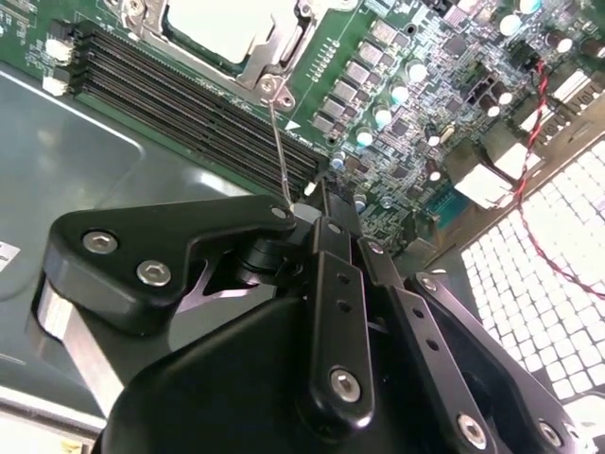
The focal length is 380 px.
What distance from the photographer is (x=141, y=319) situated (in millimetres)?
70

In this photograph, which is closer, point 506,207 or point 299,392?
point 299,392

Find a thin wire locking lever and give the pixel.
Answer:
[280, 151]

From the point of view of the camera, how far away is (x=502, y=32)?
159mm

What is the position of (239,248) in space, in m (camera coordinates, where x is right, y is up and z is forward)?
(-0.018, -0.007, 0.108)

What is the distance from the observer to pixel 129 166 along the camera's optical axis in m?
0.214

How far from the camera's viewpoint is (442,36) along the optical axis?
16.9cm

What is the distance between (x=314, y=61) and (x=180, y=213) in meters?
0.123

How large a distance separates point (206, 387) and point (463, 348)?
0.241 ft

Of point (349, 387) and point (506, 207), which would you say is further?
point (506, 207)

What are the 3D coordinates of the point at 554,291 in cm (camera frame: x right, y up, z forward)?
(9.7, -2.6, 14.2)

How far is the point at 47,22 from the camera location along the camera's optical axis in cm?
18.5

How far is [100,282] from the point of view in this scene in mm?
68

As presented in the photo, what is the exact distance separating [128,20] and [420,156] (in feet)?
0.537

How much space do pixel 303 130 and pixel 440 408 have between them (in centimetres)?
16.4

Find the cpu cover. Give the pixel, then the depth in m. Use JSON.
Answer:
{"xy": [284, 48], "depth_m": 0.175}

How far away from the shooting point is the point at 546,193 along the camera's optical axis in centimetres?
16.7

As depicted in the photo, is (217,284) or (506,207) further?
(506,207)

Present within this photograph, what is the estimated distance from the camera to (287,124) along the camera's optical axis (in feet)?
0.672
